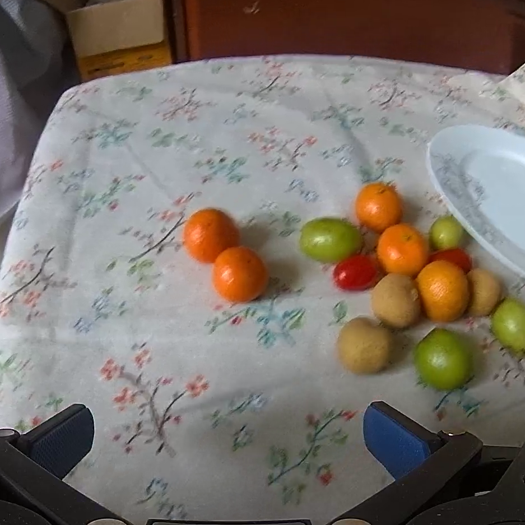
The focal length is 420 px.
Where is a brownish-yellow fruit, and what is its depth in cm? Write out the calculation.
Location: (395, 297)
Opposite edges: (391, 273), (398, 328)
Apparent span = √((398 - 391)² + (328 - 273)²) = 55 px
Physical span ≈ 2.9 cm
Depth = focal length × physical span / apparent span = 420 × 2.9 / 55 = 22.1 cm
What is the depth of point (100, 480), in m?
0.17
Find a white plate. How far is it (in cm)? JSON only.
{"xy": [516, 198], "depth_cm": 27.9}
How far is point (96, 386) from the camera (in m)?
0.20
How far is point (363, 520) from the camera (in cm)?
6.3
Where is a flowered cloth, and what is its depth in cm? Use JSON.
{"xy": [224, 410], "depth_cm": 19.5}
